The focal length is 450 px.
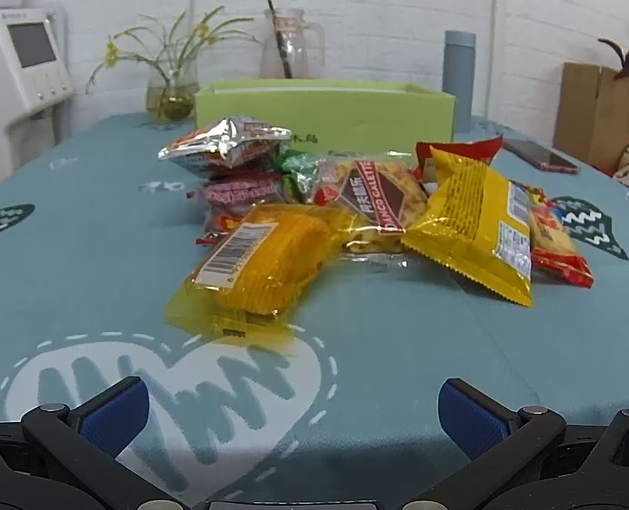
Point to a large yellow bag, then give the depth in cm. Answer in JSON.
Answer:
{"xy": [476, 224], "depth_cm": 27.1}

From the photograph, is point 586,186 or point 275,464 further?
point 586,186

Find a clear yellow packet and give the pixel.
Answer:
(265, 266)

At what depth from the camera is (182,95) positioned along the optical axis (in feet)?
2.560

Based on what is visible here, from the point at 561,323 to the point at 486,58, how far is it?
88.9cm

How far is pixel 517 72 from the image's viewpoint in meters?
0.951

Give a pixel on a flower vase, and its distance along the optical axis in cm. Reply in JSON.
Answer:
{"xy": [171, 91], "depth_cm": 77.3}

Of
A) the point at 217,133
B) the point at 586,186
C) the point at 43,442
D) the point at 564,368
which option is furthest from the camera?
the point at 586,186

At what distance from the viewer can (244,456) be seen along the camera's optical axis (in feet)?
0.530

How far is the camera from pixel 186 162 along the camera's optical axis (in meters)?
0.334

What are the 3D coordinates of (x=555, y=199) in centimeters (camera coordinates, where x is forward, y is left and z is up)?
(45.3, -27.1, 6.5)

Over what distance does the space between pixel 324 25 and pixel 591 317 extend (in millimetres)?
830

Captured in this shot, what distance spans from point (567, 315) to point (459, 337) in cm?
8.4

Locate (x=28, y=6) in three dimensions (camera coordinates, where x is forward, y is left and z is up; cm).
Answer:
(74.5, 63.3, 57.3)

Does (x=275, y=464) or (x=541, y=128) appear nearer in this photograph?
(x=275, y=464)

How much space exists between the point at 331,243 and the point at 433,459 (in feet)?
0.497

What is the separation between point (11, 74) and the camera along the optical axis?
615mm

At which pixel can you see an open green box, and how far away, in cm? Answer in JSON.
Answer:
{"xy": [325, 109], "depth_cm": 44.7}

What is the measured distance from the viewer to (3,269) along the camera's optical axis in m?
0.285

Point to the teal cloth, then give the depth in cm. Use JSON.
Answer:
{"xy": [47, 284], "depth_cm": 26.9}

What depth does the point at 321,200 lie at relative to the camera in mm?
317

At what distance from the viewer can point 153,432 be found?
16.8 centimetres
